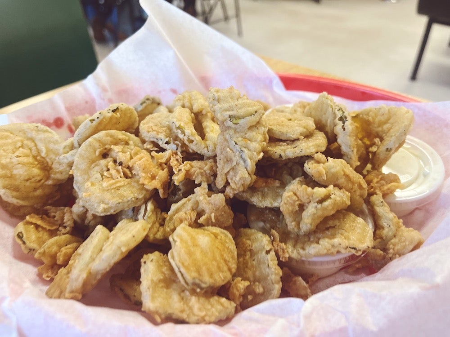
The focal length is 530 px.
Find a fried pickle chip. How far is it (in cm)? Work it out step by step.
Position in the image: (237, 139)
Edges: (232, 86), (239, 191)
Size in the image = sqrt((239 - 232)^2 + (191 - 86)^2) = 105 px
Physical size ≈ 5.3 cm
Distance from the camera = focal length * physical size / size in the image = 530 * 5.3 / 105 = 26.8 cm
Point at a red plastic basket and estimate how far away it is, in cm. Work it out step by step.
Position in the image: (339, 88)
Edges: (280, 78), (418, 100)
Size in the image = sqrt((418 - 280)^2 + (100 - 78)^2) = 140 px
Physical size ≈ 10.6 cm
Distance from the camera = focal length * physical size / size in the image = 530 * 10.6 / 140 = 40.1 cm
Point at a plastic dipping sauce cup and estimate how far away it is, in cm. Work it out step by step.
Position in the image: (414, 176)
Edges: (405, 215), (421, 141)
Size in the image = sqrt((421 - 405)^2 + (215 - 141)^2) = 76 px
Physical size ≈ 4.5 cm
Distance from the camera = focal length * physical size / size in the image = 530 * 4.5 / 76 = 31.4 cm
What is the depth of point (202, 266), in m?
0.247
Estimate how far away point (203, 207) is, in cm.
27.2
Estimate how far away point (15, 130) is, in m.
0.298
